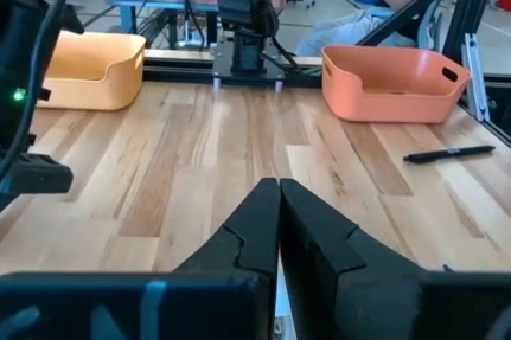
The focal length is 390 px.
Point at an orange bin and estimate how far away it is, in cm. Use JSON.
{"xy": [401, 85], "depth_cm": 65.9}
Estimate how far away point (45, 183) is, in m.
0.299
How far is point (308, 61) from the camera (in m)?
0.765
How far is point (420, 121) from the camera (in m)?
0.566
